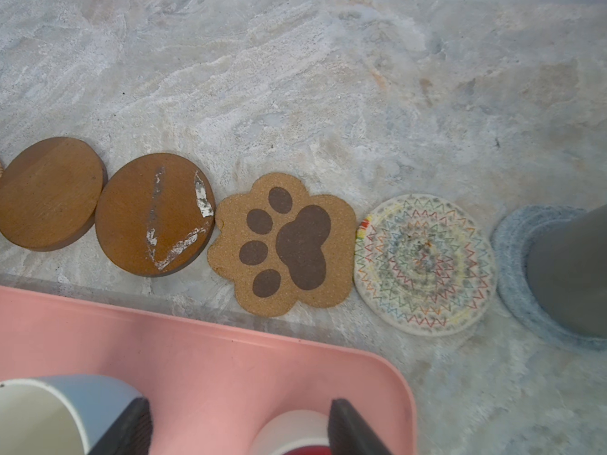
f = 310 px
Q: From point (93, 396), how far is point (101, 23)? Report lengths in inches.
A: 15.7 inches
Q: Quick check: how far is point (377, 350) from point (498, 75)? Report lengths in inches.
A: They're about 10.8 inches apart.
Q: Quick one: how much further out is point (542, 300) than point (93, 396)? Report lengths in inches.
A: That's about 4.7 inches.
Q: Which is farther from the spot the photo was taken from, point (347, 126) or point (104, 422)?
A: The farther one is point (347, 126).
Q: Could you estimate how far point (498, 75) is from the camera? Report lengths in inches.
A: It's roughly 13.6 inches from the lens.
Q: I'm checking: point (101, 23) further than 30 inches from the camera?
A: No
